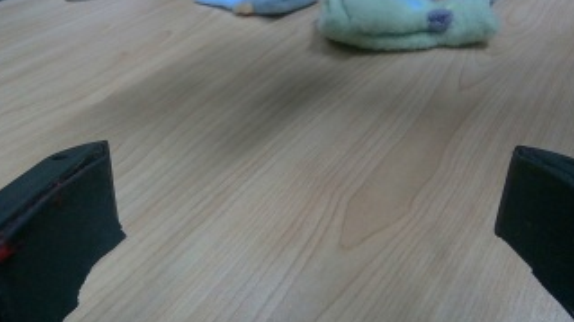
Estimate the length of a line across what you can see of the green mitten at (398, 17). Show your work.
True span: about 11.3 cm
Edges: (319, 17), (495, 17)
Span in the image = 495 - 319 = 176 px
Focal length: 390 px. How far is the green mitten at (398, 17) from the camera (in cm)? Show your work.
Distance = focal length * true span / span in the image = 390 * 11.3 / 176 = 25.0 cm
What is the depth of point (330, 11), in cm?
26.8
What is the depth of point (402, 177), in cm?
17.4
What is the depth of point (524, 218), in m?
0.082
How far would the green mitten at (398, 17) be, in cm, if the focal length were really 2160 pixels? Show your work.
Distance = focal length * true span / span in the image = 2160 * 11.3 / 176 = 138.7 cm
